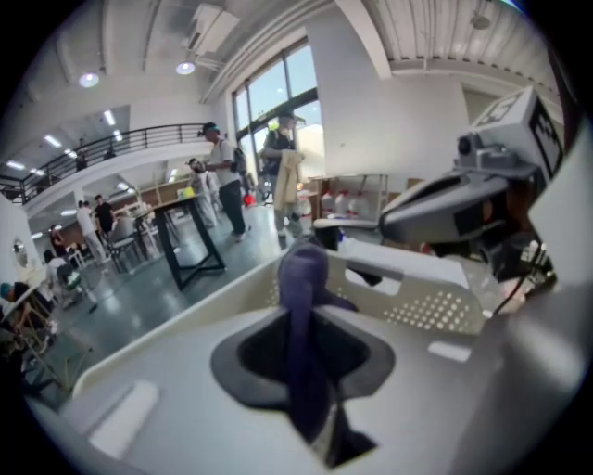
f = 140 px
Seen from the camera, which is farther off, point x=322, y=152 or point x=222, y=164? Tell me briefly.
Point x=322, y=152.
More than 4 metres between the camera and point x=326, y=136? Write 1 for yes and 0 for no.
0
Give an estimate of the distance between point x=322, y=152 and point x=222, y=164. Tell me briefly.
Around 2.17 metres.
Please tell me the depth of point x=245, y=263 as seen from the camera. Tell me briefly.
1.38 metres or so.
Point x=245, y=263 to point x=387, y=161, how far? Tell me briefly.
The distance is about 2.47 metres.
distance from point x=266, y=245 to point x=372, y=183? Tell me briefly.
I'd say 1.93 metres.
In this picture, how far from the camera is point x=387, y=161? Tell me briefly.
Point x=387, y=161 sits about 1.80 metres away.
